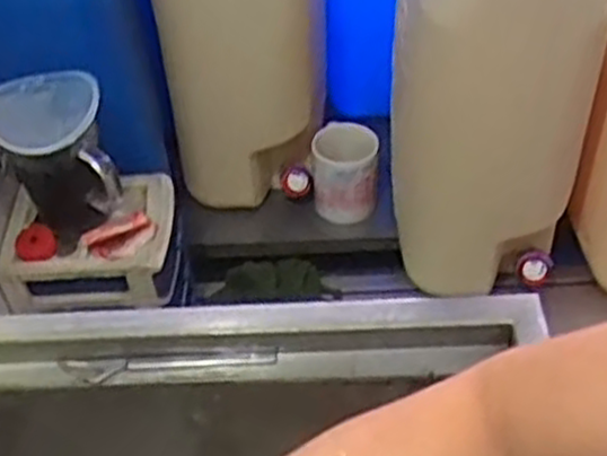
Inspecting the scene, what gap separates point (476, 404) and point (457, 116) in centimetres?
70.5

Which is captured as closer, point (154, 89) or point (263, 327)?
point (263, 327)

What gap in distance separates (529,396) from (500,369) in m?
0.02

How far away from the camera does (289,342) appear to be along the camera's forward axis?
659 millimetres

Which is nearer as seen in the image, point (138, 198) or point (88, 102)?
point (88, 102)

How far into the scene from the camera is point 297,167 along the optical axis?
3.672ft

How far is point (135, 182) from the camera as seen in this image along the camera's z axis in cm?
91.2

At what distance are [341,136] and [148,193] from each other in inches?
11.83

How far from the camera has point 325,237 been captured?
1.14 meters

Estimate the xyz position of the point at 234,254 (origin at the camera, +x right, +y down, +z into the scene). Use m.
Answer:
(-0.091, 0.035, 1.134)

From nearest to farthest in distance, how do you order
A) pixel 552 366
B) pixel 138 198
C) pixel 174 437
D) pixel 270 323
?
pixel 552 366 < pixel 270 323 < pixel 138 198 < pixel 174 437

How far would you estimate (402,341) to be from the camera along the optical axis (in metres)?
0.66

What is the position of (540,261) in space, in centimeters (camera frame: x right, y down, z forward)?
(27.4, 3.9, 99.2)

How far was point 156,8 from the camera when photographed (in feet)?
3.23

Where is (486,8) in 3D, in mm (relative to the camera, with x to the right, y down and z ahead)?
(168, -201, 805)

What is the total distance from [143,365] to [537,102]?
60.4cm

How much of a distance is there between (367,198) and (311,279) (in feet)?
0.46

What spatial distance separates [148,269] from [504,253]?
0.42 m

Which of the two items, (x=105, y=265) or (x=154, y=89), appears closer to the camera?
(x=105, y=265)

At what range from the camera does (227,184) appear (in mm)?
1141

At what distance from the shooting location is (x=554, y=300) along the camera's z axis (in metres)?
1.08

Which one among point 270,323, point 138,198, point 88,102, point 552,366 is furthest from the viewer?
point 138,198

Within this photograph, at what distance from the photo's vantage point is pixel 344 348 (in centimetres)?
66.0
